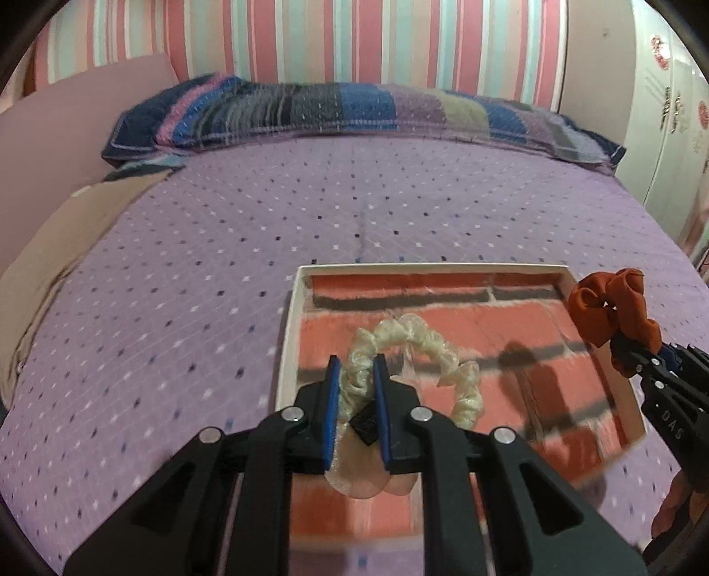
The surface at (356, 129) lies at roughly 28 in from the camera.
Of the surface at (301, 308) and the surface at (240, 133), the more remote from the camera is the surface at (240, 133).
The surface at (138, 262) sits 13 in from the camera.
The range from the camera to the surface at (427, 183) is 19 in.
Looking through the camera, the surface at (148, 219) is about 17 in away.
